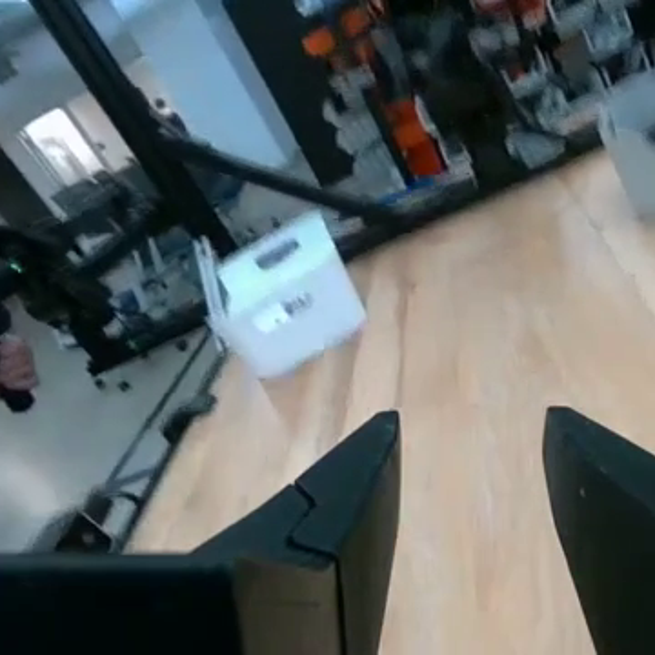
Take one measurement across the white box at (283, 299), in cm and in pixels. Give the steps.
Physical size ≈ 12.8 cm
Edge pixels: (221, 334), (344, 266)
Size in the image = sqrt((344 - 221)^2 + (334 - 266)^2) = 141 px
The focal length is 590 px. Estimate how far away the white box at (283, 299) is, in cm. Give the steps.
Depth = focal length * physical size / size in the image = 590 * 12.8 / 141 = 53.6 cm
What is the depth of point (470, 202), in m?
0.723
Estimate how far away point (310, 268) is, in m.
0.531
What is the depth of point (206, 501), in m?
0.446
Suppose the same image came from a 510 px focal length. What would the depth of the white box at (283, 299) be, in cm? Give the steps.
Depth = focal length * physical size / size in the image = 510 * 12.8 / 141 = 46.3 cm
